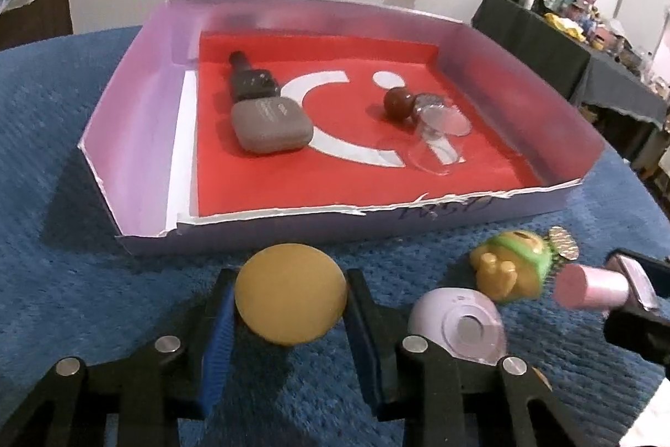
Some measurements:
1. What width must the gripper clear to close on the round yellow disc? I need it in metres.
Side to side, the width of the round yellow disc is about 0.038 metres.
